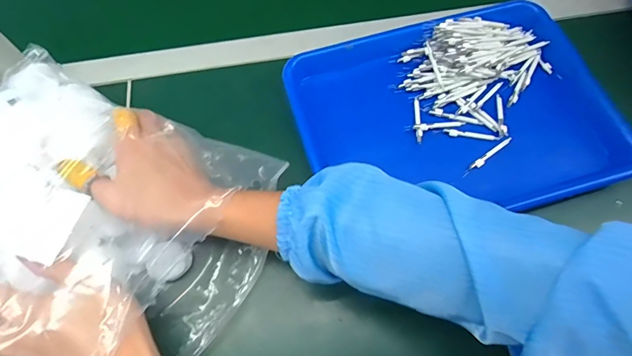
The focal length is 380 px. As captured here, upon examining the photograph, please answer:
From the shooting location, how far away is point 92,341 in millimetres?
289

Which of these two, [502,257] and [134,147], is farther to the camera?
[134,147]

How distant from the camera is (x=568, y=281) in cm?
21.2

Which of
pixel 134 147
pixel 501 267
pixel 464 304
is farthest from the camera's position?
pixel 134 147

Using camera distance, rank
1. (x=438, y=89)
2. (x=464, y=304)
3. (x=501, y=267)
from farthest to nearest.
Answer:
(x=438, y=89) → (x=464, y=304) → (x=501, y=267)

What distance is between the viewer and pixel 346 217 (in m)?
0.274

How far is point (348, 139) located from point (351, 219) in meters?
0.156

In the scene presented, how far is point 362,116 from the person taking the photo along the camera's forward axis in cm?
42.7

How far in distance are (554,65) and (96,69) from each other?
1.804 ft

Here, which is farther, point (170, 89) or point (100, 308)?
point (170, 89)

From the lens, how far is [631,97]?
1.408 ft

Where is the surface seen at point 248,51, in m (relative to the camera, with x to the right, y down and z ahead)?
(-0.089, -0.165, 0.505)

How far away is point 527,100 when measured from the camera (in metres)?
0.425

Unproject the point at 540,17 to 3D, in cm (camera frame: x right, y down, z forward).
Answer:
(26.0, -18.6, 43.9)

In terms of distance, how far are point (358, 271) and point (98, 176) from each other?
0.238 metres

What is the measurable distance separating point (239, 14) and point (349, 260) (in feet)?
1.984

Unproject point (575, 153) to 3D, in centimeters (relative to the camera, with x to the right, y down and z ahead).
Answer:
(27.1, -2.6, 39.7)

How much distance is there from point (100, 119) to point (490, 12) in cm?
45.6

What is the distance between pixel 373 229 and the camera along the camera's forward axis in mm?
266

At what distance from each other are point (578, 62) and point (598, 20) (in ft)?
0.460

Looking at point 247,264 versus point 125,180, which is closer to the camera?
point 125,180

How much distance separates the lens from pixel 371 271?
0.884 feet

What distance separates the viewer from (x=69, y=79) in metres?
0.416
